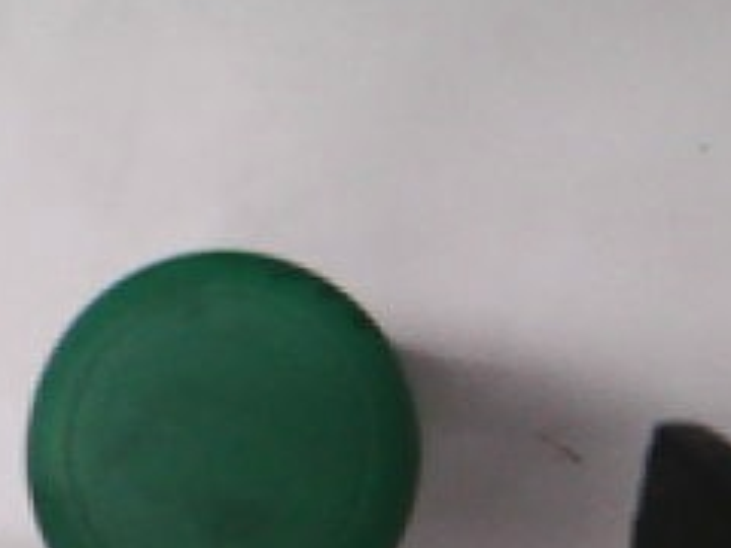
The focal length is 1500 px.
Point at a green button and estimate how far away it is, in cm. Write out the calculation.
Pixel: (220, 424)
Endpoints: (28, 453), (418, 453)
Span in the image = 418 - 28 = 390 px
Real span ≈ 3.8 cm
Distance from the camera = focal length × real span / span in the image = 1500 × 3.8 / 390 = 14.6 cm
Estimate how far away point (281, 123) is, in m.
0.23
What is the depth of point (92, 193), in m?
0.23
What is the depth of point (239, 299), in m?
0.15
